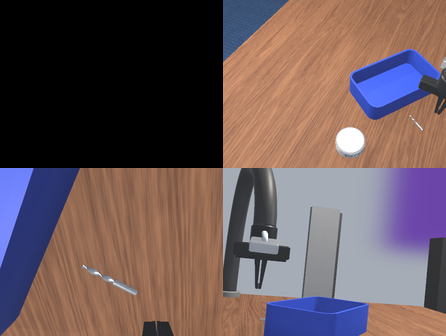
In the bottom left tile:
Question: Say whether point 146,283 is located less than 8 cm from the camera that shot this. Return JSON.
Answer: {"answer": false}

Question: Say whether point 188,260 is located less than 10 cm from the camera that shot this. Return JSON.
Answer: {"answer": false}

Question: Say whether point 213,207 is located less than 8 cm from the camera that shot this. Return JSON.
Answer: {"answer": false}

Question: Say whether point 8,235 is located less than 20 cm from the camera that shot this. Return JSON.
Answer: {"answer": true}

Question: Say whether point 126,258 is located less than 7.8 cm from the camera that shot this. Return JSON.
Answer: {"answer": false}

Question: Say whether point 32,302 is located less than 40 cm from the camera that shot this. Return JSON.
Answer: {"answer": true}

